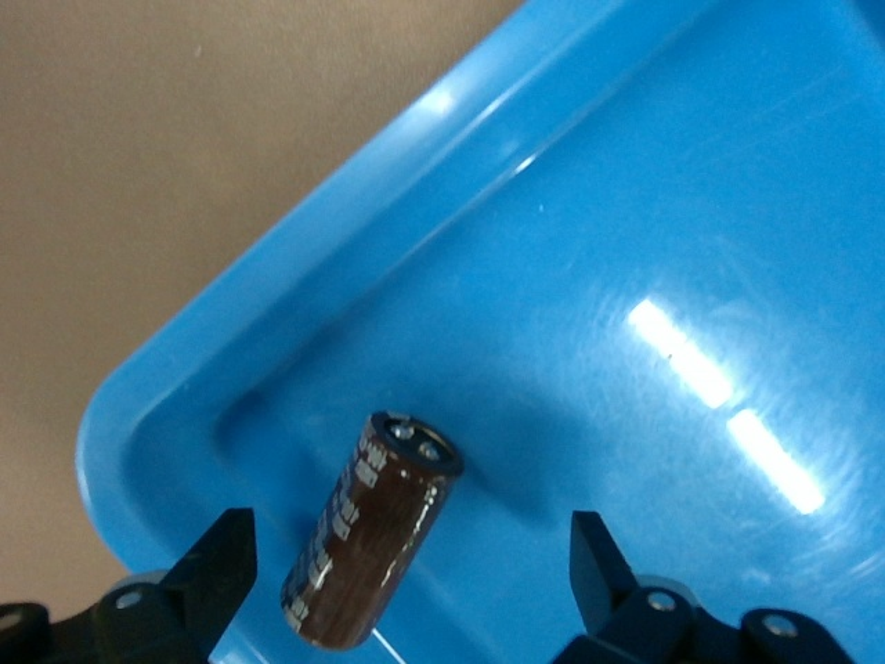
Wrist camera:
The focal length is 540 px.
Question: How much should the hand move up or down, in its own frame, to line up with the dark brown capacitor, in centimetres? Return JSON. Positive means up.
Answer: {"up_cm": 1.5}

Question: How far is the dark brown capacitor displaced sideways from the gripper fingers, in centimetres? Return JSON. Use signs: + is right.
Answer: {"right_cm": -0.9}

